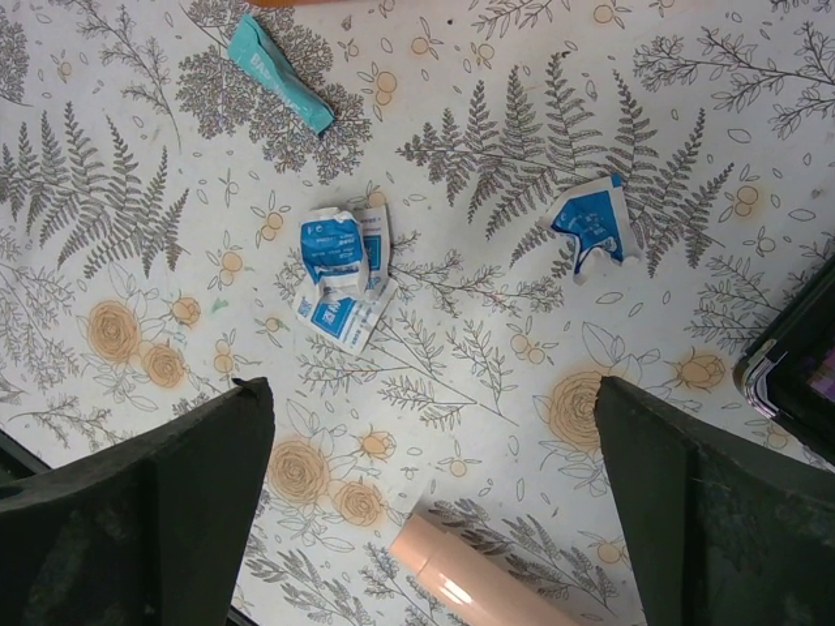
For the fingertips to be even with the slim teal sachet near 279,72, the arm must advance 0.20m.
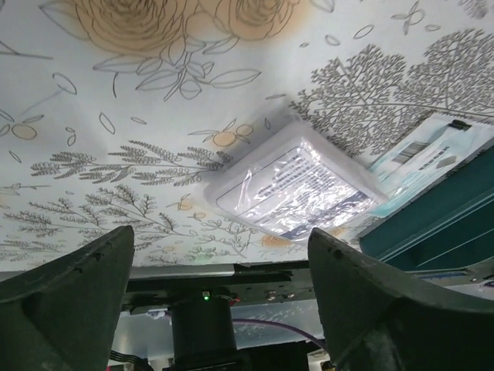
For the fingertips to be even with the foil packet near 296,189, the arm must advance 0.03m.
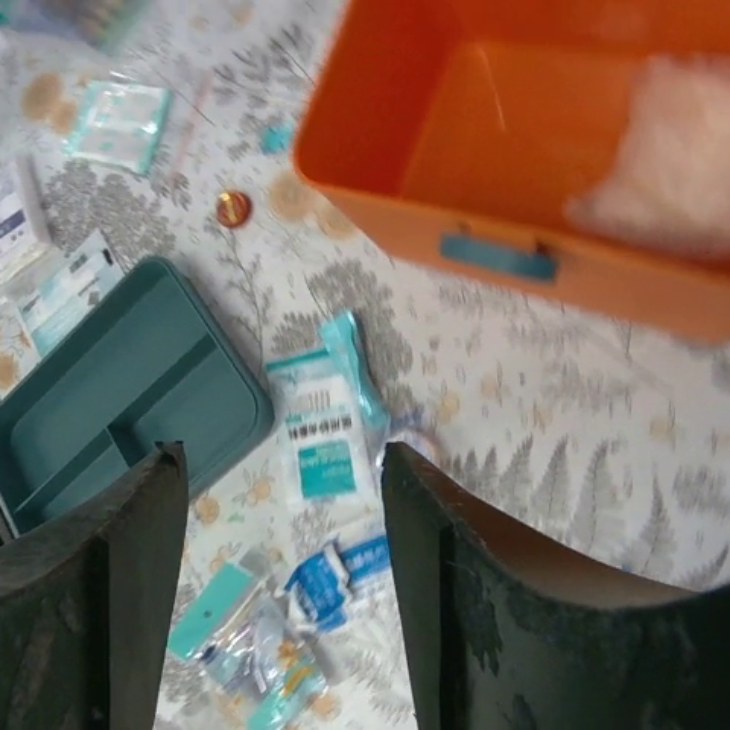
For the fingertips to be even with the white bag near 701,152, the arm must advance 0.20m.
